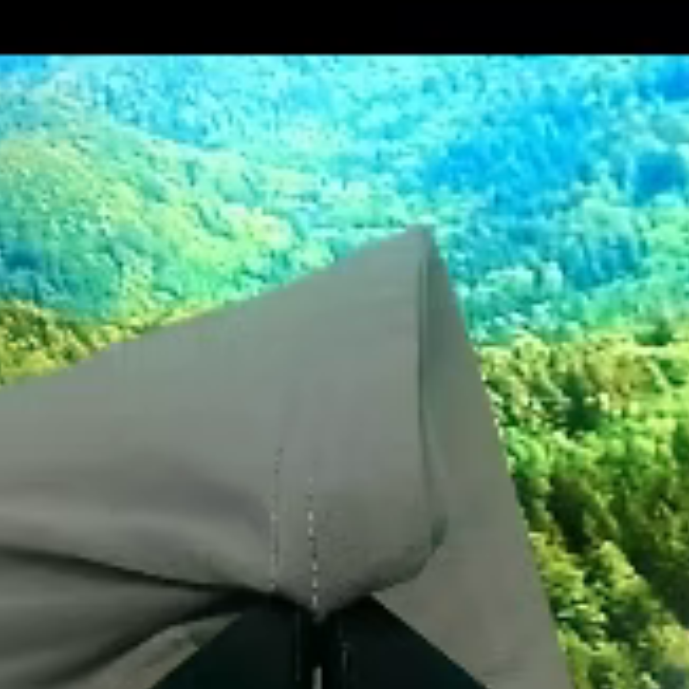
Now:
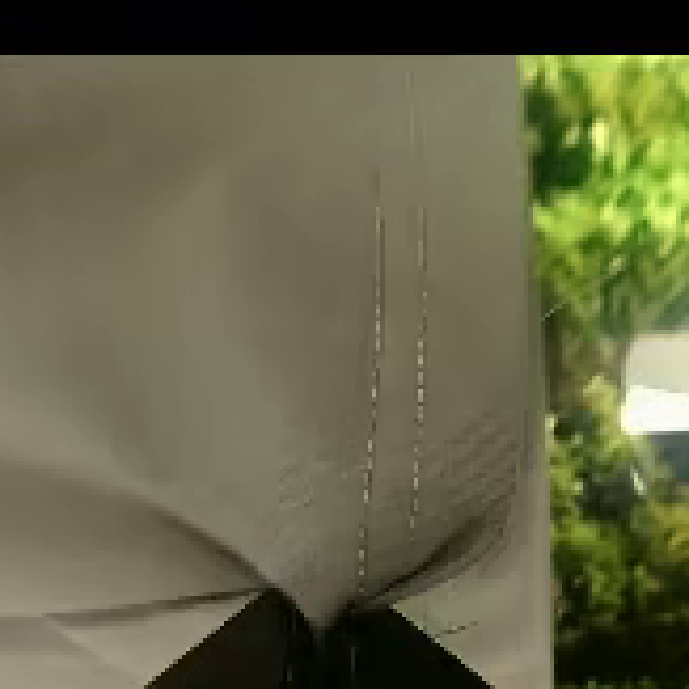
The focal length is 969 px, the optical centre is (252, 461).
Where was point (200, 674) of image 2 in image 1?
on the gripper
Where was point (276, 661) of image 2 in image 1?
on the gripper
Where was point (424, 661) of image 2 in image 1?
on the gripper
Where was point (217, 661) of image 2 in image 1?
on the gripper
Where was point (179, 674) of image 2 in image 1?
on the gripper
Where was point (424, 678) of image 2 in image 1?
on the gripper
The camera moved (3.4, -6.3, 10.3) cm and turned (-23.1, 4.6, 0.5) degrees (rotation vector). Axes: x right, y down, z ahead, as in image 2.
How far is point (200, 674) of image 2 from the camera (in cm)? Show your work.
In image 1: it moves with the camera, so can't triangulate
Estimated depth ≈ 12.3 cm
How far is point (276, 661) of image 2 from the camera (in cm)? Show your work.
In image 1: it moves with the camera, so can't triangulate
Estimated depth ≈ 12.8 cm
